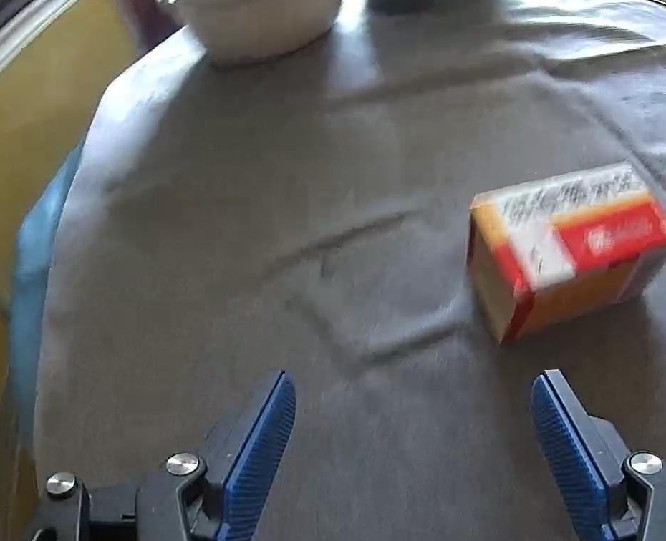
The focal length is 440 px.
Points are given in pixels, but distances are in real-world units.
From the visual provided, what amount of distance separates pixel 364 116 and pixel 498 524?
25.1 cm

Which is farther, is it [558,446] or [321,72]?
[321,72]

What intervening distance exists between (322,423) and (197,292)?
100mm

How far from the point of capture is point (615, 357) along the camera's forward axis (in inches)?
6.42

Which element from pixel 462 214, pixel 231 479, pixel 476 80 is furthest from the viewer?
pixel 476 80

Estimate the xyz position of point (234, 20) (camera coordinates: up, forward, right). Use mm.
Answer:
(200, 311, -88)

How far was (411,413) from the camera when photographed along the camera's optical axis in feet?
0.569

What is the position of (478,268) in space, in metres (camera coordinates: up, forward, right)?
(0.001, 0.184, 0.063)

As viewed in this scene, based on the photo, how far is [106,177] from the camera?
30.7cm

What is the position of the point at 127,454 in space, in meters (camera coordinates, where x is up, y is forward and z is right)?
(-0.088, 0.186, -0.104)

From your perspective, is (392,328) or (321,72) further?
(321,72)

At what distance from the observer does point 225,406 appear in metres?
0.192

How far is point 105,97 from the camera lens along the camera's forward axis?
38.6cm

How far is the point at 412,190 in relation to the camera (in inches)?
9.38

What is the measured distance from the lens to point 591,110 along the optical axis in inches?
9.83

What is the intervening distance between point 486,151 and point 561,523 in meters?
0.205

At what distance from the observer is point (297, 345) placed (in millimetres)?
202

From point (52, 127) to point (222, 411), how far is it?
421 mm

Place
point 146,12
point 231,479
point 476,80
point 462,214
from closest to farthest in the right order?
1. point 231,479
2. point 462,214
3. point 476,80
4. point 146,12

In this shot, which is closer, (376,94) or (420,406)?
(420,406)

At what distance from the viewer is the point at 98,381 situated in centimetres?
21.2

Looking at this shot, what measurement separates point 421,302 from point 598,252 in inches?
3.30

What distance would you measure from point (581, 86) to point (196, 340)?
1.007ft
